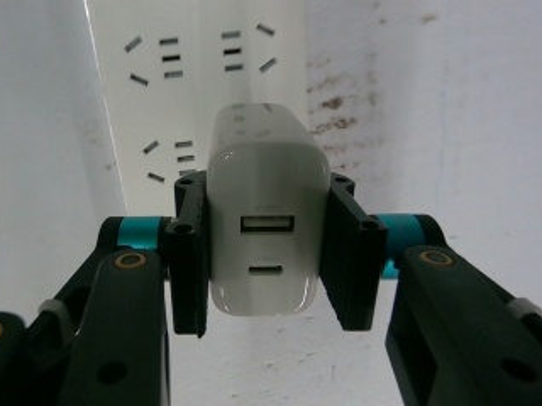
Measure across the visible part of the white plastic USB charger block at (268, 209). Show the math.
Physical span ≈ 3.1 cm
Opposite edges: (209, 209), (326, 209)
Span in pixels = 326 - 209 = 117 px
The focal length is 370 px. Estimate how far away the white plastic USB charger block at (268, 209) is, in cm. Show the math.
Depth = focal length * physical span / span in pixels = 370 * 3.1 / 117 = 9.8 cm
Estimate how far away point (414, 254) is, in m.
0.075
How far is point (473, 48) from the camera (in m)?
0.187
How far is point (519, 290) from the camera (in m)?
0.234
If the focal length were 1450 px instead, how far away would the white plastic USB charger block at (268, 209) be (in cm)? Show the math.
Depth = focal length * physical span / span in pixels = 1450 * 3.1 / 117 = 38.4 cm
